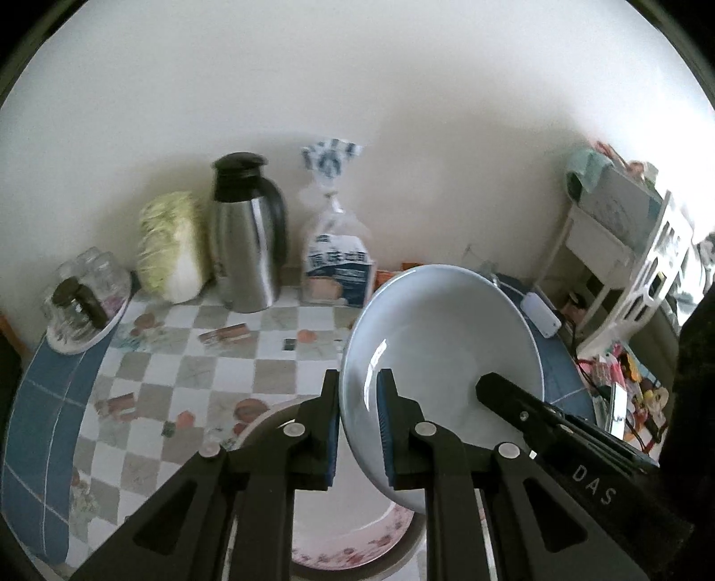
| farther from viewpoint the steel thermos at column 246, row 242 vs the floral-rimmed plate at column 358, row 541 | The steel thermos |
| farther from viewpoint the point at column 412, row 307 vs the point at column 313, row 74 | The point at column 313, row 74 |
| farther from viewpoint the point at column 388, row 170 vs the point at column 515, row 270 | The point at column 515, row 270 |
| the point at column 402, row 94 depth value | 0.37 metres |
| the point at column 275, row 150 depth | 0.42 metres |
